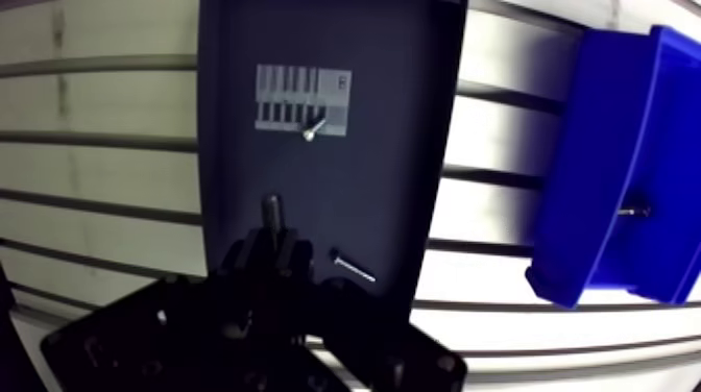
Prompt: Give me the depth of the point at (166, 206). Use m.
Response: 0.243 m.

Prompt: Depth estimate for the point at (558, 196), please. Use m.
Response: It's about 0.214 m away.

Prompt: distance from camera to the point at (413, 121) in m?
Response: I'd say 0.212 m.

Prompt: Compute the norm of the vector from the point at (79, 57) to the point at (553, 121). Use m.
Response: About 0.301 m.

